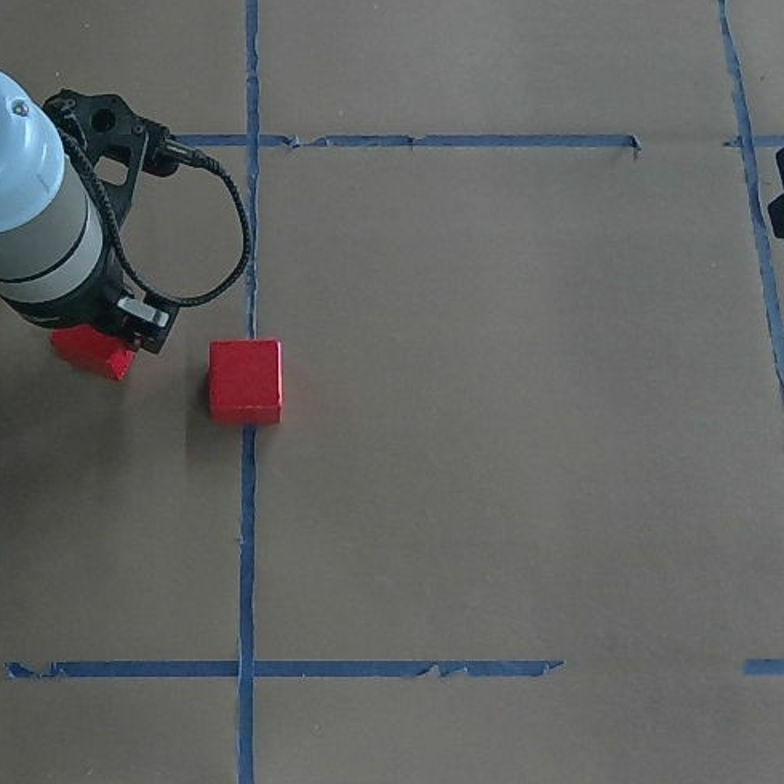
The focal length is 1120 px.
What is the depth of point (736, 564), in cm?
78.5
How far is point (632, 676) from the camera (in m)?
0.76
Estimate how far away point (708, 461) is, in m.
0.81
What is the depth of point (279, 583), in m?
0.77
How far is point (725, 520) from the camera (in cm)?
79.5
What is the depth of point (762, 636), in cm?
76.6
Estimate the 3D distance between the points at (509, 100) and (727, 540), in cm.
37.3
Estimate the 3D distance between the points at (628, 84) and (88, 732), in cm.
64.5
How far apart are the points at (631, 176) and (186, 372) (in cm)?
38.5
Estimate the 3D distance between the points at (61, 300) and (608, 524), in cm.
42.2
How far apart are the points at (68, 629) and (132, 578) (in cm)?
5.4
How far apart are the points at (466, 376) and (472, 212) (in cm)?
13.5
